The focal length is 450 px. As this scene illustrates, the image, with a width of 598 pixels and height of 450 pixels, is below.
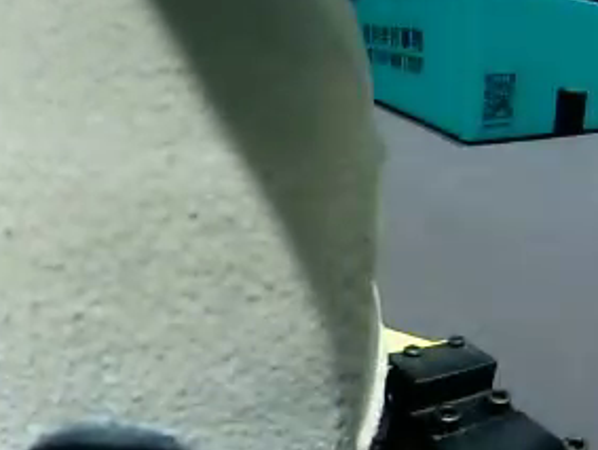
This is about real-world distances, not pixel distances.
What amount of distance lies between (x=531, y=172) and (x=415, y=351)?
11.20 inches

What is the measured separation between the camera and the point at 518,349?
14.9 centimetres

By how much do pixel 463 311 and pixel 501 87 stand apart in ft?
0.883

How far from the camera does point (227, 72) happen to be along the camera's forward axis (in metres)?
0.046

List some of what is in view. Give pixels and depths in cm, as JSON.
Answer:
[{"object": "shoe", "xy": [134, 161], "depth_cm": 4.3}]

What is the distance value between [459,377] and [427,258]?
0.133 meters

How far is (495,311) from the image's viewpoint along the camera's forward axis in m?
0.171

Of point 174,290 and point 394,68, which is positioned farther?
point 394,68

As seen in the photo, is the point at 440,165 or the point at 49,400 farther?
the point at 440,165

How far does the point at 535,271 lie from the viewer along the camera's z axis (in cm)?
19.6

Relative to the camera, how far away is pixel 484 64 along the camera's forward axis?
347 mm

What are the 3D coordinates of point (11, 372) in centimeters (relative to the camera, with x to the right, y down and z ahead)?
(-3.1, 1.8, 4.1)

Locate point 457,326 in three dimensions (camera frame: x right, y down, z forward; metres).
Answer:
(0.063, 0.039, 0.163)

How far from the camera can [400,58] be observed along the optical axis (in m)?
0.454

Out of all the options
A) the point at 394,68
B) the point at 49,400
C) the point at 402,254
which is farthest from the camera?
the point at 394,68

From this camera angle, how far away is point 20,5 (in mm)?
38

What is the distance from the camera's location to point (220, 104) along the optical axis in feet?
0.150

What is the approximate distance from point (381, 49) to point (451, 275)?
0.368m
